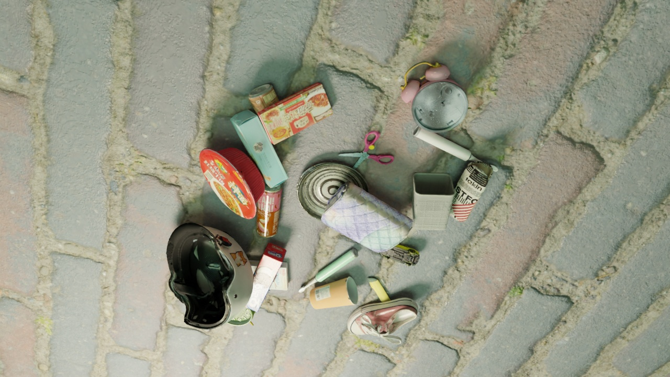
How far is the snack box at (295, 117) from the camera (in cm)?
103.9
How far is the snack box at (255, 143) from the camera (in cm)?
109.6
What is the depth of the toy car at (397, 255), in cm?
127.3
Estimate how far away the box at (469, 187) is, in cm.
113.9
